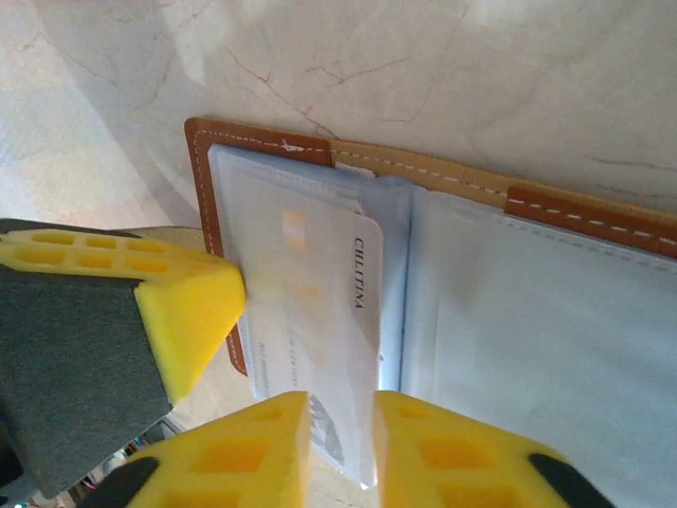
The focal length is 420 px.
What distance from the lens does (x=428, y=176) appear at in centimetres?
8.5

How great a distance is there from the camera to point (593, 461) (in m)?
0.079

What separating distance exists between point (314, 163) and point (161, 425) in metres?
0.287

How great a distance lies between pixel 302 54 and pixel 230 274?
64 mm

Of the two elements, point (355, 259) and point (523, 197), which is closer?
point (523, 197)

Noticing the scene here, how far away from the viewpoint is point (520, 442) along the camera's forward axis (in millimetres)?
66

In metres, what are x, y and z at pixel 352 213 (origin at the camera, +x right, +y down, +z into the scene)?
(0.004, -0.009, 0.090)

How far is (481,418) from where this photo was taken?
0.092 m

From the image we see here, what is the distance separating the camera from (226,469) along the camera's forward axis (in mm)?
71

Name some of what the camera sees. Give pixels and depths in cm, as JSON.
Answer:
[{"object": "pale credit card", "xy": [316, 287], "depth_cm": 10.7}]

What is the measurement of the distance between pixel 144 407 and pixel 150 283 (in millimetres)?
32

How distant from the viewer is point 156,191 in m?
0.168

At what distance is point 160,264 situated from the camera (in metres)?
0.115

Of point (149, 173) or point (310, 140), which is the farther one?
point (149, 173)

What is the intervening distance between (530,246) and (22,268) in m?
0.105

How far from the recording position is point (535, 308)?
0.076 metres

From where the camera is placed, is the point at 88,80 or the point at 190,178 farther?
the point at 88,80

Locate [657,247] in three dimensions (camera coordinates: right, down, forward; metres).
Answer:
(0.049, -0.001, 0.062)
